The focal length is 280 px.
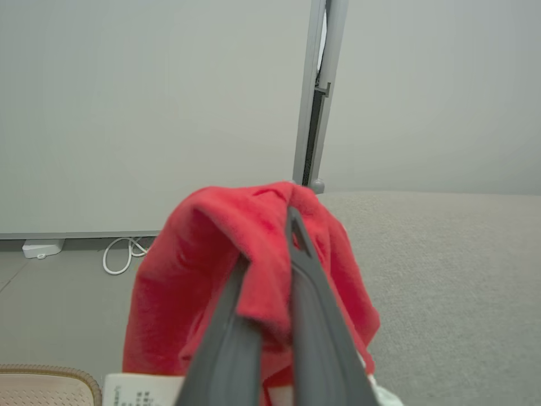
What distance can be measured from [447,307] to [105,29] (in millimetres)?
729

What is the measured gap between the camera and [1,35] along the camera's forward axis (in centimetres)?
52.3

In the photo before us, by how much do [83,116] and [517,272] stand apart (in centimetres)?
82.0

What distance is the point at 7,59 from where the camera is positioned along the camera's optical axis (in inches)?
21.44

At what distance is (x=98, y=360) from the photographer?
556 millimetres

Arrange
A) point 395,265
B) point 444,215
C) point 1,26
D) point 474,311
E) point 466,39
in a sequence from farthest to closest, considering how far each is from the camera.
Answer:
point 466,39 → point 1,26 → point 444,215 → point 395,265 → point 474,311

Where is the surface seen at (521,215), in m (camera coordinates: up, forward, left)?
(-0.019, 0.410, -0.396)

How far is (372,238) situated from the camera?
0.36m

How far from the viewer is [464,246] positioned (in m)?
0.34

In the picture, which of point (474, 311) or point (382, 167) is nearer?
point (474, 311)

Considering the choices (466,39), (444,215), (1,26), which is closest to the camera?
(444,215)

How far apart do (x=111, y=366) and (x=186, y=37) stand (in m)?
0.68

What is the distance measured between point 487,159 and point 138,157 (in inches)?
38.58

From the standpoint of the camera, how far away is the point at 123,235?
794mm

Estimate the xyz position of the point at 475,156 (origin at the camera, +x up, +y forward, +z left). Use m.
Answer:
(0.137, 0.780, -0.605)

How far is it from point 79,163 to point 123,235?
228mm

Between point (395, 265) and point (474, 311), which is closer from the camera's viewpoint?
point (474, 311)

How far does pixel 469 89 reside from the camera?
2.209ft

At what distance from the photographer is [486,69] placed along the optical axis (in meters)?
0.65

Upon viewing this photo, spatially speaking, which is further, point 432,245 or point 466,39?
point 466,39

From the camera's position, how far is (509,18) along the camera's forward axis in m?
0.59

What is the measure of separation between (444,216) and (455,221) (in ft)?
0.05

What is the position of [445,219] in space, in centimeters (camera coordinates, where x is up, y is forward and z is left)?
(-2.4, 39.8, -26.0)
